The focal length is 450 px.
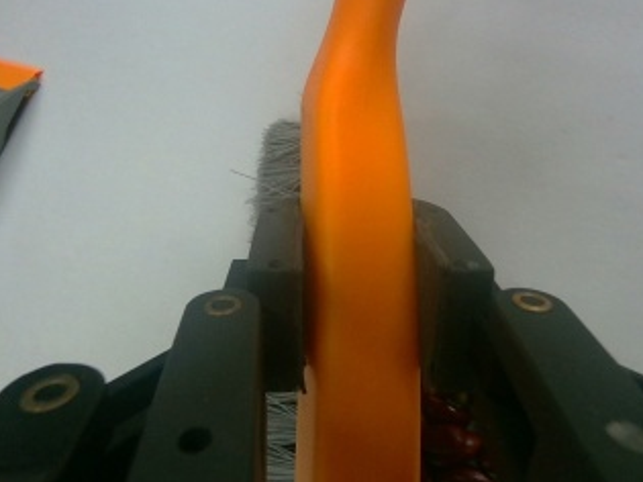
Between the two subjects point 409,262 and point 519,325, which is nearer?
point 519,325

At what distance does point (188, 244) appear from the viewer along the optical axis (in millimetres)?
167

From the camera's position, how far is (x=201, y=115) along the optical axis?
17.9 cm

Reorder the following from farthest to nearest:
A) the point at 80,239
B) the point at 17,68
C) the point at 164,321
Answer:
the point at 17,68
the point at 80,239
the point at 164,321

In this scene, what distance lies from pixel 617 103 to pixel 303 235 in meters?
0.11

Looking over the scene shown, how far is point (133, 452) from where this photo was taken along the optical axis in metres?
0.06

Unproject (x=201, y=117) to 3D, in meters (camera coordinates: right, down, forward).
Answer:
(-0.049, -0.050, 0.179)

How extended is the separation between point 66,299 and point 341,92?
0.15m

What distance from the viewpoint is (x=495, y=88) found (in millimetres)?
142

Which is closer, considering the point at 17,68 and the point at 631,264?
the point at 631,264

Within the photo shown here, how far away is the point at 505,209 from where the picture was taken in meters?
0.13

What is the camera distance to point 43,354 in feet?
0.59

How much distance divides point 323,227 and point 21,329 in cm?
16.7

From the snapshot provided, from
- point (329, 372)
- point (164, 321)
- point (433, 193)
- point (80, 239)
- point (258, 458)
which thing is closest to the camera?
point (258, 458)

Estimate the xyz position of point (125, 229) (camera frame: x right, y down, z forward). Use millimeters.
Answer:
(-79, -5, 179)

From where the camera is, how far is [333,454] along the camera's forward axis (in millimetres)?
82

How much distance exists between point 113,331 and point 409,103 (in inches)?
5.45

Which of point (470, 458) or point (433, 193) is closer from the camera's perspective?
point (470, 458)

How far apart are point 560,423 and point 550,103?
114 millimetres

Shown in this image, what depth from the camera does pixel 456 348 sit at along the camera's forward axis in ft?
0.26

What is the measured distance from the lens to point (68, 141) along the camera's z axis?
202mm

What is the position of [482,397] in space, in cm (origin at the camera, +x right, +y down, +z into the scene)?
(2.7, 2.6, 7.4)
